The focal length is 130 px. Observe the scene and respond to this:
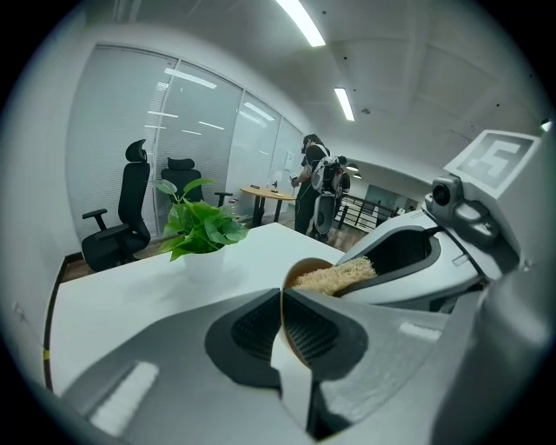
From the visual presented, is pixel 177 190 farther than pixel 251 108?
No

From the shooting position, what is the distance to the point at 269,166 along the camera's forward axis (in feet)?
8.438

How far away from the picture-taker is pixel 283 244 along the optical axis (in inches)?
20.49

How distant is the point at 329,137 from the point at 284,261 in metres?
4.274

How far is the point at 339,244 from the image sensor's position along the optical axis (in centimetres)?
244.4

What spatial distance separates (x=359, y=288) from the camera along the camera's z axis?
0.258 ft

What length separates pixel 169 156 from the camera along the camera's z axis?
1.182 metres

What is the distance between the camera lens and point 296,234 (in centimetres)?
64.7

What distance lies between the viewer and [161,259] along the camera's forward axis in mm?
284

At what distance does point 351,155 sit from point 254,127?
2.835 metres

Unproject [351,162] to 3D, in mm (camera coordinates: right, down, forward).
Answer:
(2227, -1854, 3515)

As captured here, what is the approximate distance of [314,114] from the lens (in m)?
2.891

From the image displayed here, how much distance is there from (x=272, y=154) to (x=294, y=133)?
918 millimetres

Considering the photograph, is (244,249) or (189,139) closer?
(244,249)

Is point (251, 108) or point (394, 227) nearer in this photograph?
point (394, 227)

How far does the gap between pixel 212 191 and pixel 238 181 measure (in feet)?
1.625

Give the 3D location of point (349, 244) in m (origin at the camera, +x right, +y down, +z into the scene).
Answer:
(1.479, 0.449, 2.523)

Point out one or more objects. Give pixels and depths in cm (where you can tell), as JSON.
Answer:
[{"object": "person", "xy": [316, 177]}, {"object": "scrubber", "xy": [335, 276], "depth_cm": 9.4}]
